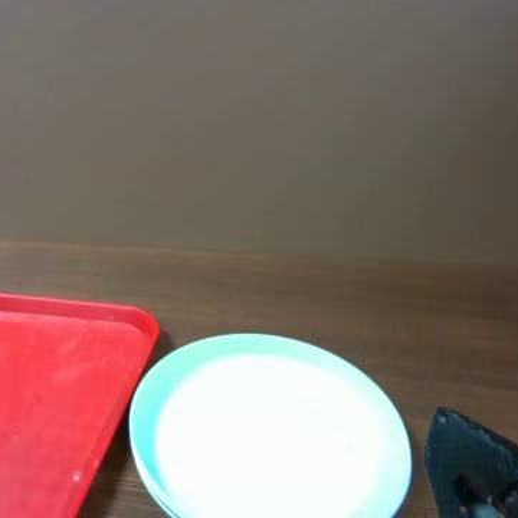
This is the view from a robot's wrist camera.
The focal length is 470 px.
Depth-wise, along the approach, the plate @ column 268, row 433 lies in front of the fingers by 17 cm.
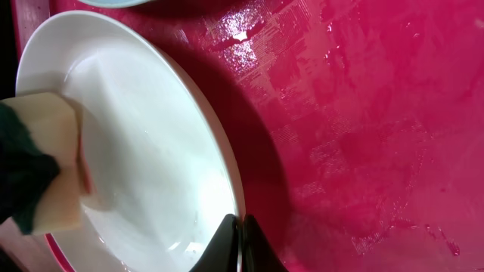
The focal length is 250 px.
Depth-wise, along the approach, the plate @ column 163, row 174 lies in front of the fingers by 4 cm.
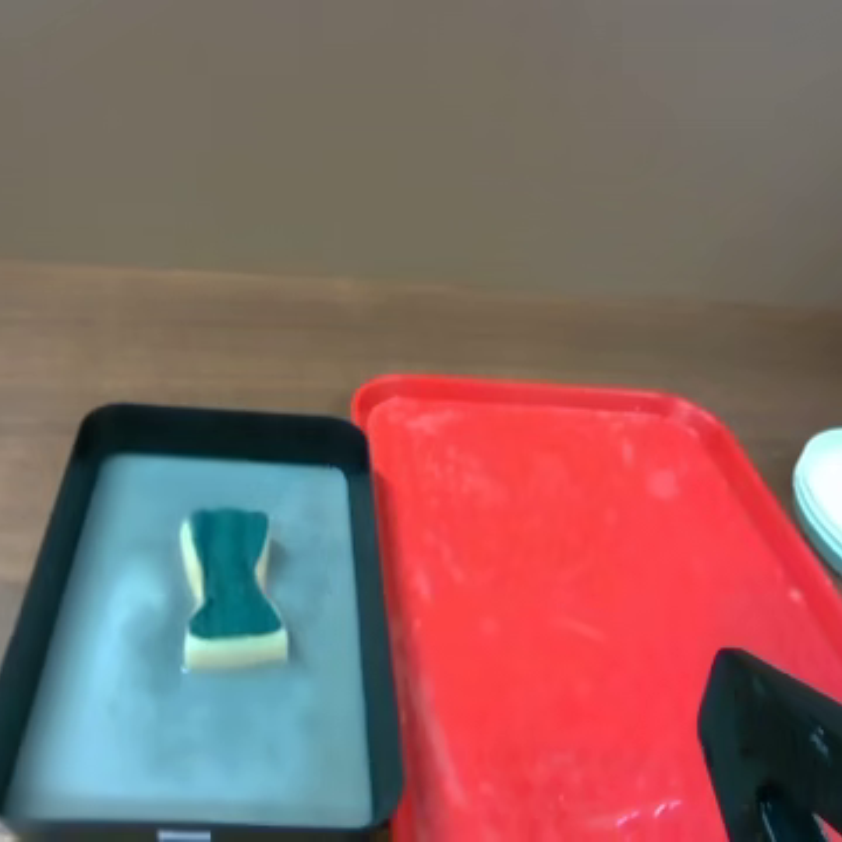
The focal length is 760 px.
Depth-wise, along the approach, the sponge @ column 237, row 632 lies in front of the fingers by 23 cm.
